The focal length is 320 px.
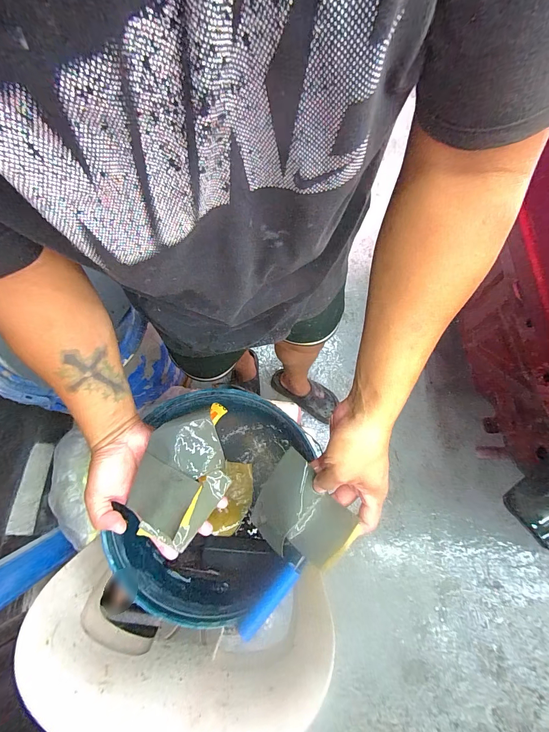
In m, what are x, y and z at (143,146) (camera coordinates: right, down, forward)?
(-0.081, -0.135, 0.196)

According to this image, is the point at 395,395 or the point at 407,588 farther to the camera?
the point at 407,588

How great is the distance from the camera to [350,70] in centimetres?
16.0

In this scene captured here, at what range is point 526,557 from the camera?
1.129 m

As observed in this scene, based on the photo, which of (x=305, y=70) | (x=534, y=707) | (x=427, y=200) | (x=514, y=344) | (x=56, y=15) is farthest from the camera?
(x=534, y=707)

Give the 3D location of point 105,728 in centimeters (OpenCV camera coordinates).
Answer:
(-17.1, 36.7, 32.4)

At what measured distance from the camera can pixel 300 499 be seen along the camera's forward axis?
388 mm

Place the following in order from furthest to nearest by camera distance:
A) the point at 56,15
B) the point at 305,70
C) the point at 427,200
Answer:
the point at 427,200
the point at 305,70
the point at 56,15

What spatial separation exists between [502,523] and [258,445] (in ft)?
3.686

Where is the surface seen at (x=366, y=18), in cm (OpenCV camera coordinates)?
(4.1, -15.4, 14.1)

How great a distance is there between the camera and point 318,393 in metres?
1.205

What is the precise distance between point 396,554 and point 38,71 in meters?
1.364

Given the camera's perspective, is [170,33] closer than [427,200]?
Yes

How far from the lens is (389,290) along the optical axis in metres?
0.289

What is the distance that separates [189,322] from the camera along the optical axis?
479 millimetres

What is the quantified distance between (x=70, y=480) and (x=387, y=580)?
1.074 m

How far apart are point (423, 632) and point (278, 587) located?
1.041 metres

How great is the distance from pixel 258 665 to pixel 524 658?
122.0cm

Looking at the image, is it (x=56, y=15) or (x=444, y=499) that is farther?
(x=444, y=499)

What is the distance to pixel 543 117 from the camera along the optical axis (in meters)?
0.192

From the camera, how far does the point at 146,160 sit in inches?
8.03

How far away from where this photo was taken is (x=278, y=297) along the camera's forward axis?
410mm

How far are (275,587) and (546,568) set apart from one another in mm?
1289
